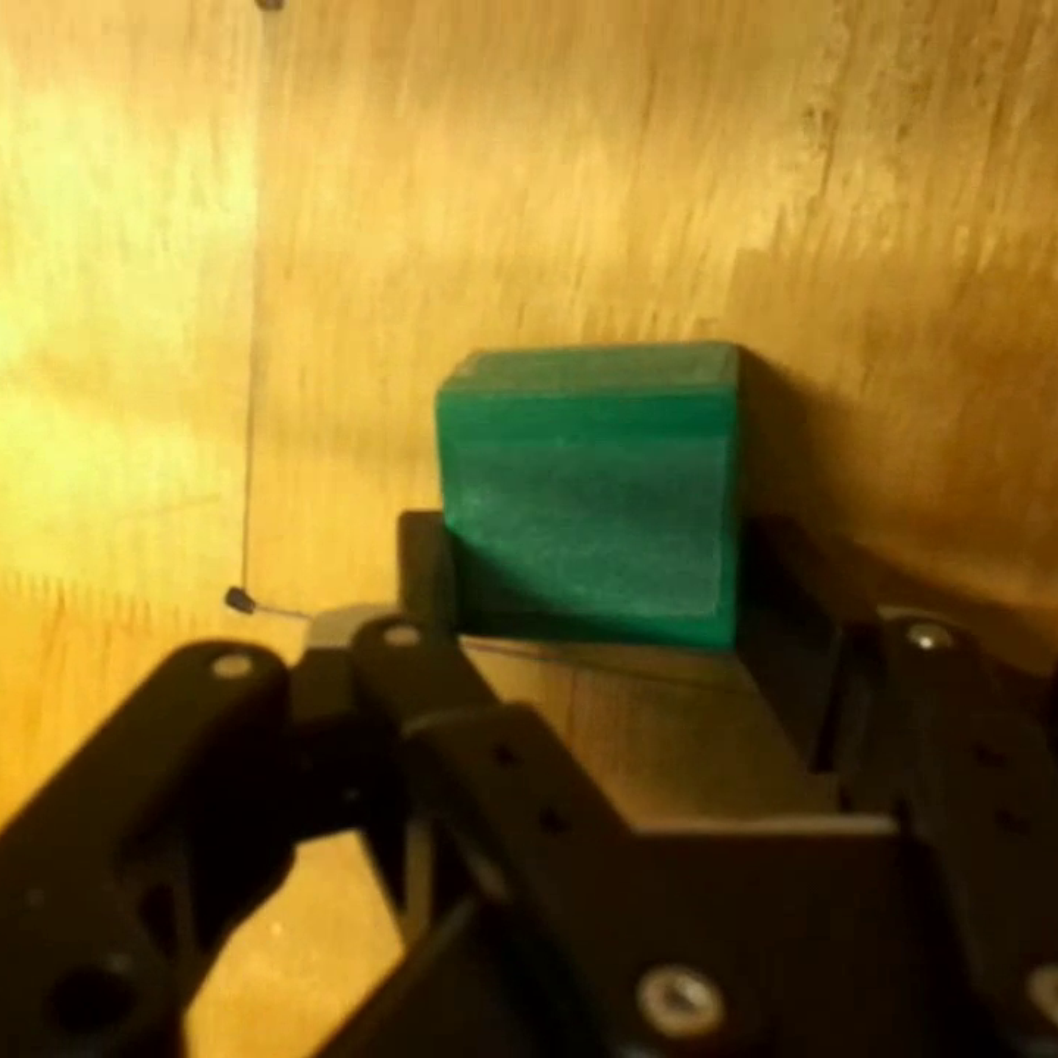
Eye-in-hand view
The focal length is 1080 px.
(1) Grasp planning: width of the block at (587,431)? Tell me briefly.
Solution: A gripper closing on the block at (587,431) needs an opening of about 4.1 centimetres.
